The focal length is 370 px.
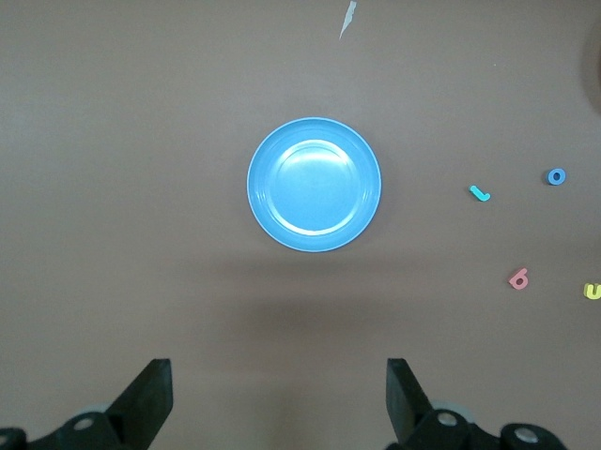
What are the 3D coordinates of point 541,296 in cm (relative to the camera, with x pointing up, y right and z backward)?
(-10.7, 37.8, -57.3)

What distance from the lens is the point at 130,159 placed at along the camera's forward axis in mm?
561

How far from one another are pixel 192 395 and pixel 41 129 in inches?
19.29

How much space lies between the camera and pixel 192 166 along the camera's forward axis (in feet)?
1.84

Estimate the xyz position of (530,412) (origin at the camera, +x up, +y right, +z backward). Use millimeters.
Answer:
(-306, 376, -599)

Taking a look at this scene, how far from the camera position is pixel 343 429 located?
0.61 metres

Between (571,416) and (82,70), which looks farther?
(571,416)

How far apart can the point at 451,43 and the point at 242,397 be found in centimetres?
64.3

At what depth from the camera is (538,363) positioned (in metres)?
0.59

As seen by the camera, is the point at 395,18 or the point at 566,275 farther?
the point at 566,275

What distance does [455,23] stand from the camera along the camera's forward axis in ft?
1.71

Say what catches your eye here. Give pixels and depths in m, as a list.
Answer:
- blue plate (315, 184): 0.553 m

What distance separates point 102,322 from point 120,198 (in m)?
0.21

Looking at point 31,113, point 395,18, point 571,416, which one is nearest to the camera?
point 395,18

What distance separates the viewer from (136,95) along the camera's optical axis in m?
0.55

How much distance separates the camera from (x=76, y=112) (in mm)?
553

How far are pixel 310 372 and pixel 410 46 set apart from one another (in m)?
0.53

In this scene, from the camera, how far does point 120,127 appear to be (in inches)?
21.84
